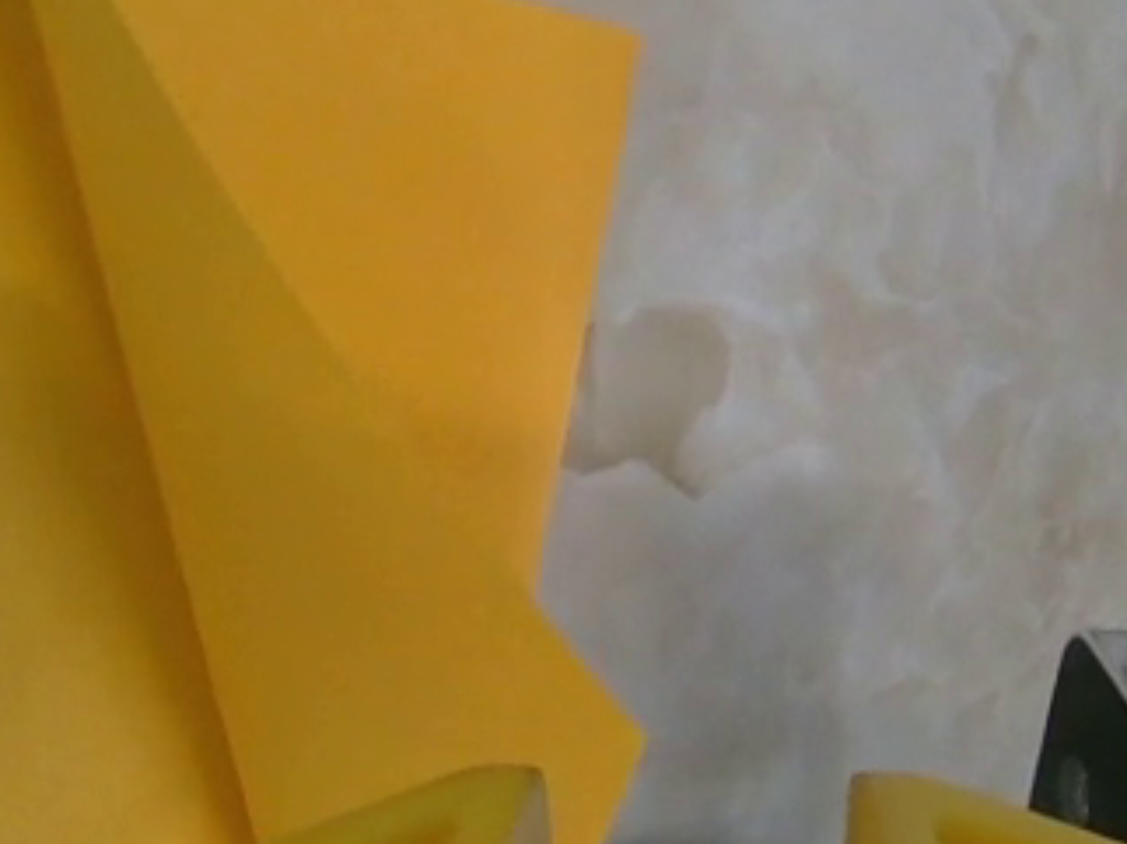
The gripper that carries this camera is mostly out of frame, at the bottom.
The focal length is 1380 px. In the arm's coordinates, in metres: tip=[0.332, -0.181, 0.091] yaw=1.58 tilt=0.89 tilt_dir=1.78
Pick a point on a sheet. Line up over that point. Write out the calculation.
Sheet: at (47, 393)
Going straight down, the gripper lands at: (176, 555)
Gap right in the picture: about -0.005 m
Gap up in the picture: about 0.016 m
Picture right, in the arm's axes = (cos(yaw), sin(yaw)) = (cos(1.58), sin(1.58)) = (-0.009, 1.000)
Picture up, in the arm's axes = (-sin(yaw), cos(yaw)) = (-1.000, -0.009)
Move = gap right * picture right + gap up * picture up = -0.005 * (-0.009, 1.000) + 0.016 * (-1.000, -0.009) = (-0.016, -0.005) m
Goal = tip + move = (0.332, -0.181) + (-0.016, -0.005) = (0.316, -0.186) m
Length of the move = sqrt((-0.016)^2 + (-0.005)^2) = 0.017 m
Lined up already (within 0.02 m)? 0.017 < 0.02, so yes
